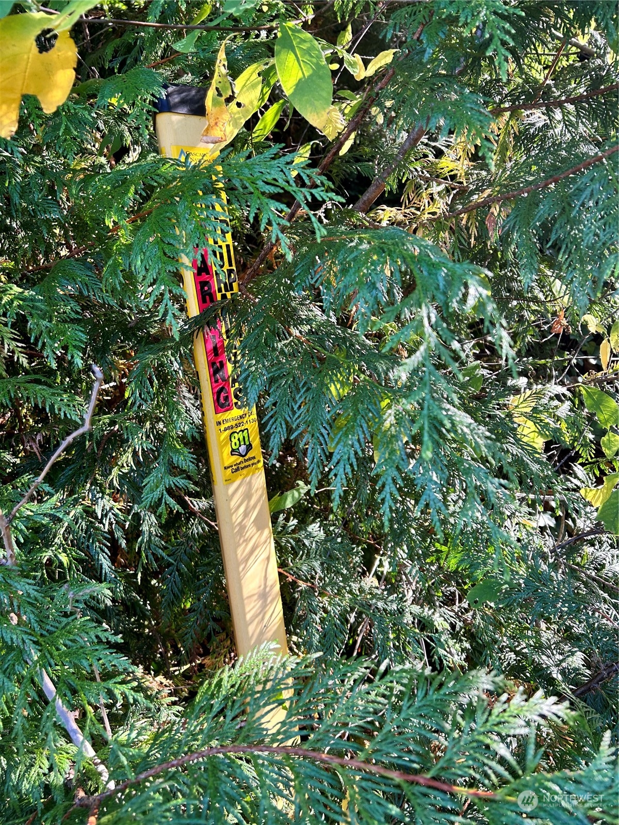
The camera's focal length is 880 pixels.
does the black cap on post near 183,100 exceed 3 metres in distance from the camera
Nope.
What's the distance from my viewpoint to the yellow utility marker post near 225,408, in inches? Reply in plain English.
The camera is separated from the yellow utility marker post near 225,408 by 65.9 inches.
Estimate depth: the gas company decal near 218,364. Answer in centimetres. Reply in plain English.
The distance between the lens and the gas company decal near 218,364 is 166.8 centimetres.
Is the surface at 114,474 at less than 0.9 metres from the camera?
Nope.
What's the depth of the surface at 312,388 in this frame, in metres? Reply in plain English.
The distance between the lens and the surface at 312,388 is 1.399 metres.
